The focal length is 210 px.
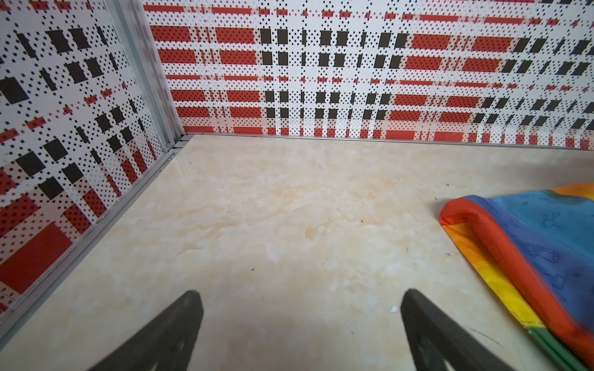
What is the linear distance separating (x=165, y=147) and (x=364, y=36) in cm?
46.4

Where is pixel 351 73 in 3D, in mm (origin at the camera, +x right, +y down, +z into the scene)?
(107, -213, 428)

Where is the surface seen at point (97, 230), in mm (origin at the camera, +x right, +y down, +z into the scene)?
(-299, 63, 306)

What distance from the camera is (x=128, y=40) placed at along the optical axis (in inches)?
14.08

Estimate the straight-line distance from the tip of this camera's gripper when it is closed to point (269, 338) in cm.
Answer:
11.5

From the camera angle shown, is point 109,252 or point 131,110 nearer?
point 109,252

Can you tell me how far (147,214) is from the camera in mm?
288

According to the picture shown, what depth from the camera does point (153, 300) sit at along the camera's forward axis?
20.2 cm

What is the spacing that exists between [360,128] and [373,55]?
0.144 m

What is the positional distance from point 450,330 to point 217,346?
18.0 cm

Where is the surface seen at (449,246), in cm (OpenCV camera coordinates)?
(18.0, 7.1, 25.1)

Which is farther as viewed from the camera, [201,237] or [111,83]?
[111,83]

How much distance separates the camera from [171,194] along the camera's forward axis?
0.316 metres

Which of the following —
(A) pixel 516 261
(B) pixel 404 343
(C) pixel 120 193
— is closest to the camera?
(B) pixel 404 343

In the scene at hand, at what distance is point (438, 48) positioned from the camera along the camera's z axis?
1.307ft

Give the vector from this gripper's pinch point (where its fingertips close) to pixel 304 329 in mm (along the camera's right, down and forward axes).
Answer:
(5, 70, 90)

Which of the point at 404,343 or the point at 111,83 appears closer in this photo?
the point at 404,343

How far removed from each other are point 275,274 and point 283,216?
0.260 ft

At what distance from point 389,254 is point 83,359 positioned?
0.295m

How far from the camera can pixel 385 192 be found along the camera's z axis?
0.324m

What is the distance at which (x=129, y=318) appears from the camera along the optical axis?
0.190 metres

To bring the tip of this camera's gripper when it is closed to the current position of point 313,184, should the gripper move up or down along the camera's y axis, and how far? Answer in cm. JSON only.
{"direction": "up", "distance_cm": 5.1}

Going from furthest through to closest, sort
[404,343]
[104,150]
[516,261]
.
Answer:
[104,150], [516,261], [404,343]

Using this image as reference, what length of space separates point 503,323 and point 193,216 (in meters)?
0.354

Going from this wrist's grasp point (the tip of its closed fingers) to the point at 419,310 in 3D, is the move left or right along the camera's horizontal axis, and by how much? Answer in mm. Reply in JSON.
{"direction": "right", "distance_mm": 46}

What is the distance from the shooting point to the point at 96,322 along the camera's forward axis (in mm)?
188

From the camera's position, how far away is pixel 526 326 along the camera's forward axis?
18.2 cm
